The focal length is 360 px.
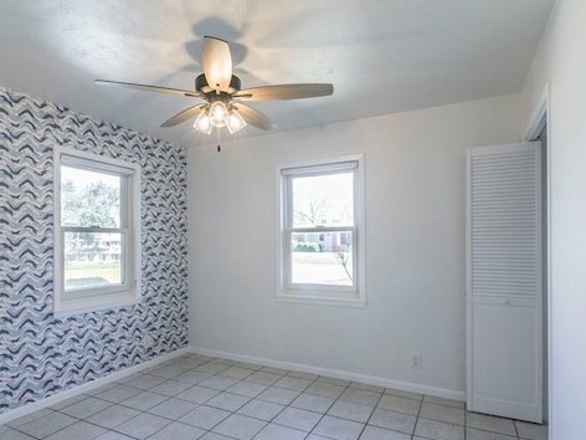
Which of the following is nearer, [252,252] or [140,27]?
[140,27]

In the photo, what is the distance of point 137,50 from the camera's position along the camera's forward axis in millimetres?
2211

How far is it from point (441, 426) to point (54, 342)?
3199mm

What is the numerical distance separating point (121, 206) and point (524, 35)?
366cm

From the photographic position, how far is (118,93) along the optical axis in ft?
9.36

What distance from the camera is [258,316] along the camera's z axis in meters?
4.04

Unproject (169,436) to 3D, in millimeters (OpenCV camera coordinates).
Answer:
(-884, 1548, 2432)

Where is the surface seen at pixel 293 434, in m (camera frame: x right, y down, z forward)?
(0.00, 1.54, 2.54)

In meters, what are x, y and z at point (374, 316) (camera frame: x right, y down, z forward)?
(0.77, 0.93, 3.51)

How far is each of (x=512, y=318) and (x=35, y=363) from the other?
3810 millimetres

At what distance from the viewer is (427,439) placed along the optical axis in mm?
2526

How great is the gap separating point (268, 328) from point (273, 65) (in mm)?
2724

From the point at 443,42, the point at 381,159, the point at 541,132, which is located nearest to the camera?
the point at 443,42

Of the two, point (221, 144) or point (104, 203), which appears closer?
point (104, 203)

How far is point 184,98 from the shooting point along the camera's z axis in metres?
2.99

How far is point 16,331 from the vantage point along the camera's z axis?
2.63 m

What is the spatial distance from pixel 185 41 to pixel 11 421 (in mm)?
3050

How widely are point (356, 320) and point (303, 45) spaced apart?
250cm

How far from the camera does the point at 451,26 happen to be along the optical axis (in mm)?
2172

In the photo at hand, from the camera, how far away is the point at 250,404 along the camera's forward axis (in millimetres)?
2982

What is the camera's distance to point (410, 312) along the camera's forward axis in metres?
3.40

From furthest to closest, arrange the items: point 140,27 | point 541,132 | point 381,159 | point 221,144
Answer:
point 221,144
point 381,159
point 541,132
point 140,27
